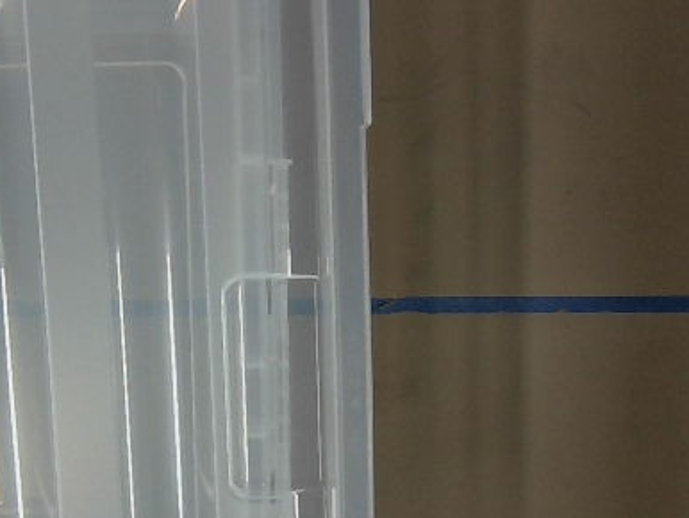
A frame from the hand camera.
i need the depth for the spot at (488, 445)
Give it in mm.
It's about 500 mm away.
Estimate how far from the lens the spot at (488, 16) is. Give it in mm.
Estimated at 479 mm.
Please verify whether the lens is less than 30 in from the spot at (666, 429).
yep
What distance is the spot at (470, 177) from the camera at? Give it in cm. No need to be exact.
The depth is 49 cm.
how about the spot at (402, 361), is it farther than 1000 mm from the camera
nope
